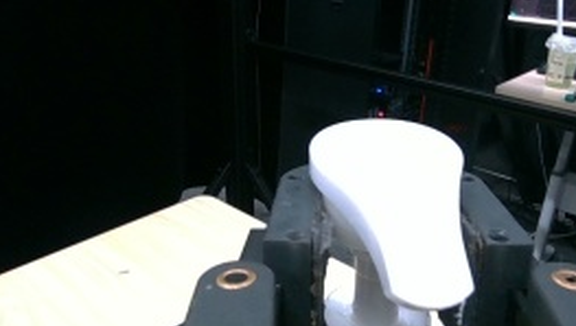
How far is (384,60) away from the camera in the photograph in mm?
2125

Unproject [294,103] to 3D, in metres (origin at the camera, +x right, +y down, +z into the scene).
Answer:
(0.031, -0.230, 1.874)

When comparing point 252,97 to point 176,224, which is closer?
point 176,224

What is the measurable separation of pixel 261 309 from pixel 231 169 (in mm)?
1775

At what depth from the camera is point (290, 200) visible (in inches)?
3.61

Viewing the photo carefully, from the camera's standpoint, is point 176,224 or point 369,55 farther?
point 369,55

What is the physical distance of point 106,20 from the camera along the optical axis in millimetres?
1450

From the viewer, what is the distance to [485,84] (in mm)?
1586

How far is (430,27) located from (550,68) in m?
0.854

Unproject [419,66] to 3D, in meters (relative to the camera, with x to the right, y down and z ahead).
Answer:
(0.588, -0.430, 2.082)

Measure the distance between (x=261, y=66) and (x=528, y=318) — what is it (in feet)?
5.744

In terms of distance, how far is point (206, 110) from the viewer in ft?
6.099

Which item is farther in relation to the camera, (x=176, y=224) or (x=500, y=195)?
(x=500, y=195)

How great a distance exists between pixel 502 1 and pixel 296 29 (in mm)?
764

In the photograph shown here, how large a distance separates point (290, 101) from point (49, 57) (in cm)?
83.4

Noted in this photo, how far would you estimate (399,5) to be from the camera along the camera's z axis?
204.5 centimetres

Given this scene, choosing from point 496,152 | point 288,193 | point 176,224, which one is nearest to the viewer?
point 288,193

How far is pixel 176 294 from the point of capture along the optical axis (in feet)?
2.031

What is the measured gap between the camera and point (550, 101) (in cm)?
109.1

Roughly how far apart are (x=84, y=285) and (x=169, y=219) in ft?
0.599

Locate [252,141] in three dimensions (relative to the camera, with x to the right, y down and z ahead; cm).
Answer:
(-12.6, -8.2, 182.2)

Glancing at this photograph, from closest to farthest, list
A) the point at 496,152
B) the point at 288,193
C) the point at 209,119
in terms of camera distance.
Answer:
the point at 288,193, the point at 209,119, the point at 496,152

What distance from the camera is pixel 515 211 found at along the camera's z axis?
6.646 feet
